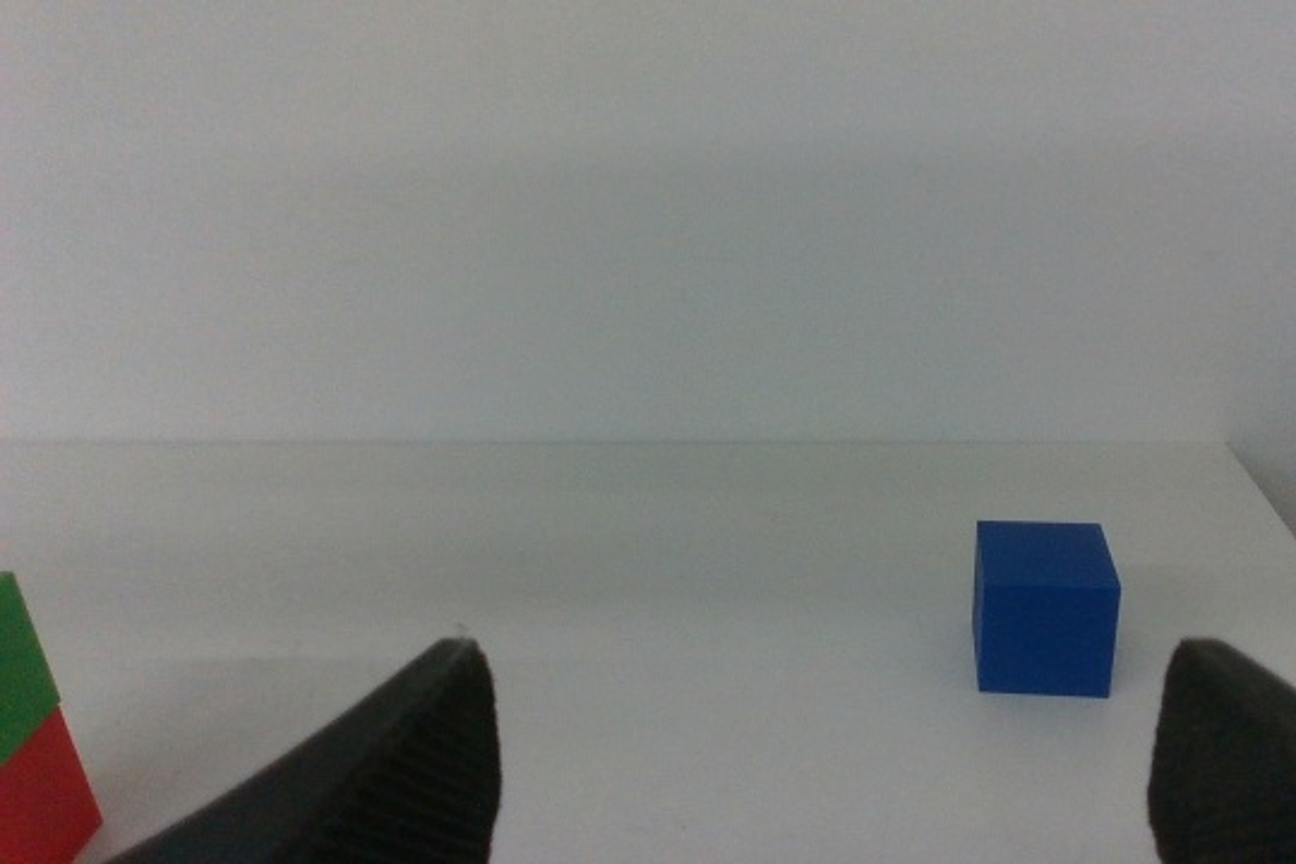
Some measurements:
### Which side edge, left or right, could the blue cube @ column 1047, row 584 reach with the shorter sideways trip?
Right

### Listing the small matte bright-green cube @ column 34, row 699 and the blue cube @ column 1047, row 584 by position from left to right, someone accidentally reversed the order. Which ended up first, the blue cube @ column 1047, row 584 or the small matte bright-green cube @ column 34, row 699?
The blue cube

